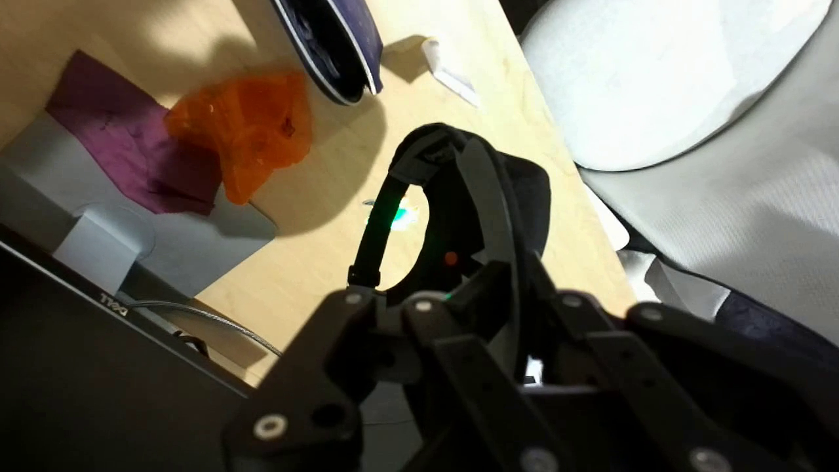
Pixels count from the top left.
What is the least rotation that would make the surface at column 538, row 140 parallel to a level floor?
0 degrees
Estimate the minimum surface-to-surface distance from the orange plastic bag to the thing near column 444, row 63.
4.7 inches
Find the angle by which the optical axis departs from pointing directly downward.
38 degrees
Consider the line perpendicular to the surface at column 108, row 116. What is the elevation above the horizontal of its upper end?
65 degrees
